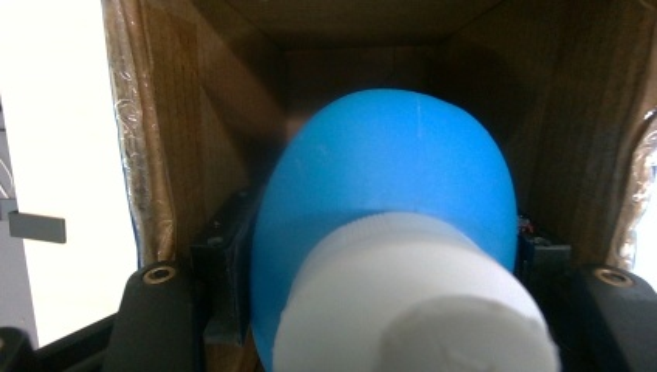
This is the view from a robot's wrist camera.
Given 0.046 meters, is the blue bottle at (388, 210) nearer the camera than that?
nope
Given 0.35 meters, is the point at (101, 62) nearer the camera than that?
yep
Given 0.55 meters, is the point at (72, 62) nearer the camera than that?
yep
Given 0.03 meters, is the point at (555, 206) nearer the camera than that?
nope
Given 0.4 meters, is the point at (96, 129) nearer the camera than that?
yep
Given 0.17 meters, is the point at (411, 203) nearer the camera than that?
yep
